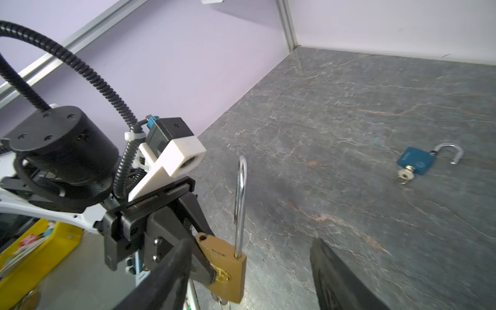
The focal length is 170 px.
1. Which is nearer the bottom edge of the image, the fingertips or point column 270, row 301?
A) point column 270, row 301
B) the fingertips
A
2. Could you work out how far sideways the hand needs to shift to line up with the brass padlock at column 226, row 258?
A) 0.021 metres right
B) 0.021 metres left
B
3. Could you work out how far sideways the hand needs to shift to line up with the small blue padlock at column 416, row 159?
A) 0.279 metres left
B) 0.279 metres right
B
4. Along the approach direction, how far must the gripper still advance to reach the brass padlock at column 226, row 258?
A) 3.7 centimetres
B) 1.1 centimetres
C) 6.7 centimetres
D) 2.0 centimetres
A
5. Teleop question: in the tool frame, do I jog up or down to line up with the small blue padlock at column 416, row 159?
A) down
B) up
A
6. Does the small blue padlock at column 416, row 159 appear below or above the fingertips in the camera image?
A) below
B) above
B
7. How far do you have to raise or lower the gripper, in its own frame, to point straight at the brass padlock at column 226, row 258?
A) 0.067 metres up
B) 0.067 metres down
B
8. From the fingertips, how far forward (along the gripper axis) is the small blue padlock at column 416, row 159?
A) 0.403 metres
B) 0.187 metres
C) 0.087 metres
B
